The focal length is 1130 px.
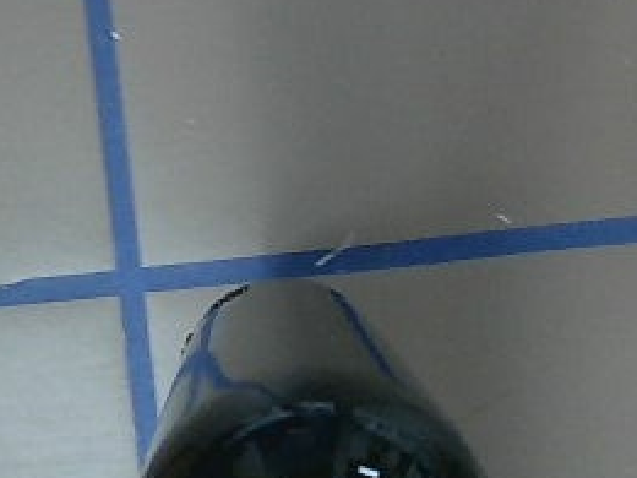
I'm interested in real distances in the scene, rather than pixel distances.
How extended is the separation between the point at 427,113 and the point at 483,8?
0.142 ft

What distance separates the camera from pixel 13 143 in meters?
0.431

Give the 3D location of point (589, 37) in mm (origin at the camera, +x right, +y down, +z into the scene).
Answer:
(100, -74, 431)

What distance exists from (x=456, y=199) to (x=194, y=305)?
108 mm

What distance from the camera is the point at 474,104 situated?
432 millimetres

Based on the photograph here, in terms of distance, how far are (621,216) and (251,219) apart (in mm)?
139

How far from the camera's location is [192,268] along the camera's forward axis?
434 mm

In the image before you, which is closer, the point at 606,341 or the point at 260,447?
the point at 260,447

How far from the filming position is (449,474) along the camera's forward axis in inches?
8.06

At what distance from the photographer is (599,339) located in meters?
0.437

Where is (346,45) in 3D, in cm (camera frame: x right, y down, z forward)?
(1.0, -7.2, 43.0)

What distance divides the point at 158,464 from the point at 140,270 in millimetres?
229

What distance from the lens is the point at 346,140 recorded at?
43.2 cm

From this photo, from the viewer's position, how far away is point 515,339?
437 mm

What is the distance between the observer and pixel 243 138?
43.2 centimetres

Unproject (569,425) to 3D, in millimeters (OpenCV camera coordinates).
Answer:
(97, 72, 439)

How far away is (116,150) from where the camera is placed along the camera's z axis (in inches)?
16.98

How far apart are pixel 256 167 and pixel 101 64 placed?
0.070 meters

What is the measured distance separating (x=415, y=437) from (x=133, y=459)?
25.4 centimetres

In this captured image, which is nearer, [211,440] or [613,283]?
[211,440]

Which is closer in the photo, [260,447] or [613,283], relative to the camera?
[260,447]
